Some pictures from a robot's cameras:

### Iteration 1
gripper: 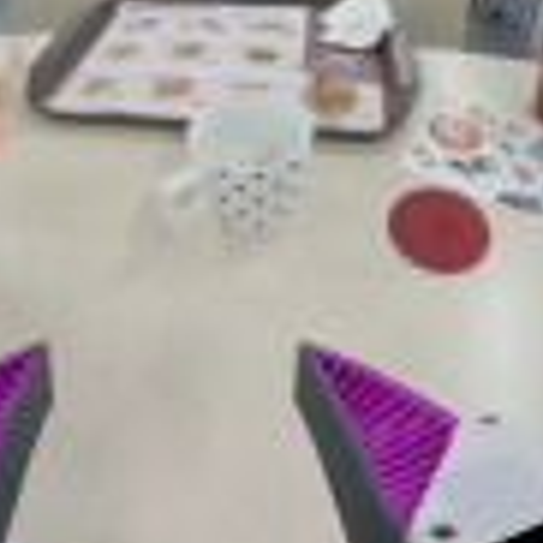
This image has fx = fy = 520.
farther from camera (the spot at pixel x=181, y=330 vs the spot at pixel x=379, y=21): The spot at pixel x=379, y=21.
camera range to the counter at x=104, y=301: 370mm.

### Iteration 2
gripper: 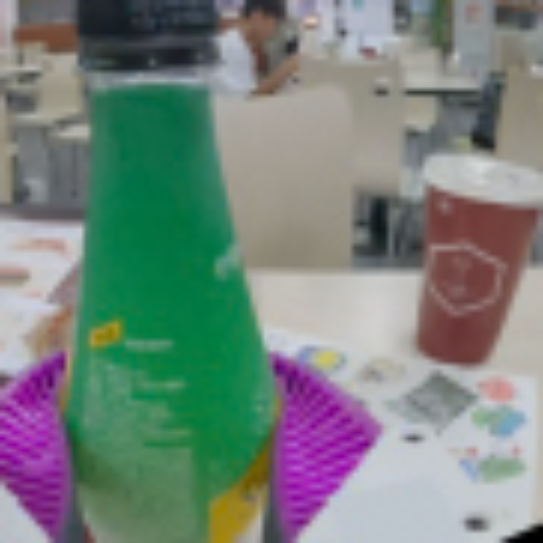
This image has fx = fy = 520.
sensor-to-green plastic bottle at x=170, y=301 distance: 98mm.

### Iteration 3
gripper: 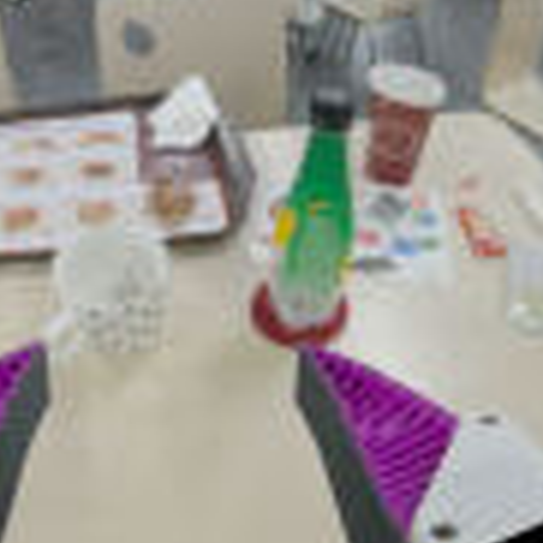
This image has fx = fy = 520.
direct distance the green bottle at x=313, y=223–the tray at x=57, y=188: 342mm.
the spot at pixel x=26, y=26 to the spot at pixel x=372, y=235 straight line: 3166mm.
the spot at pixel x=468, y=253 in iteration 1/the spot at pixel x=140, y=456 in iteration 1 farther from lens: The spot at pixel x=468, y=253 in iteration 1.
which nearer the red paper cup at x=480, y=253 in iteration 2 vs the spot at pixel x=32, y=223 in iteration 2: The red paper cup at x=480, y=253 in iteration 2.
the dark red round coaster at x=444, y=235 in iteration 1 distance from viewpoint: 410mm.
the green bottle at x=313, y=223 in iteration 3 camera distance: 354mm.
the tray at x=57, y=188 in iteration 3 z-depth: 553mm.
